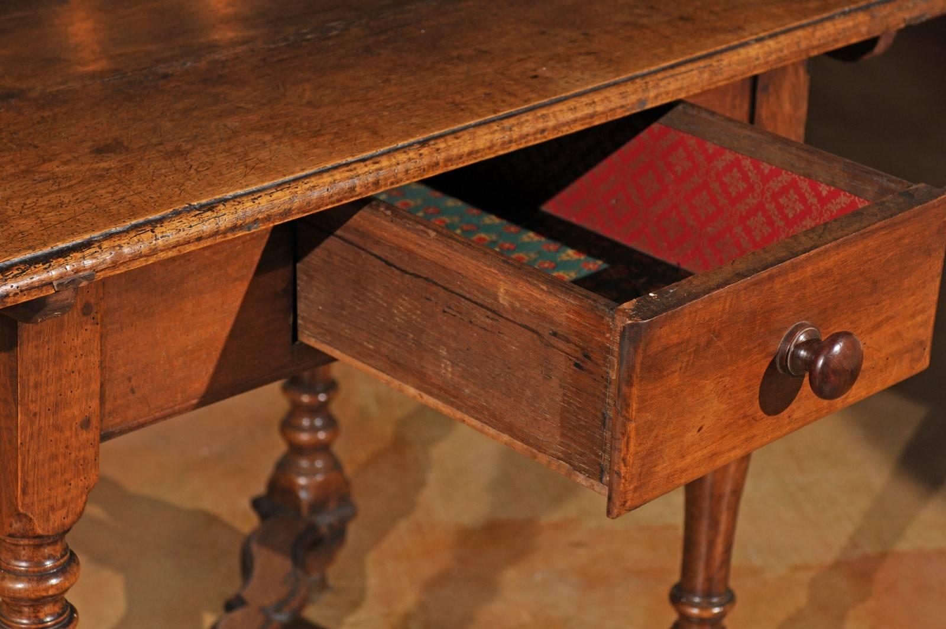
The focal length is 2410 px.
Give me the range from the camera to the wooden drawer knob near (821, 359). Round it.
1.44 m
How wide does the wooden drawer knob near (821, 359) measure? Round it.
0.04 m
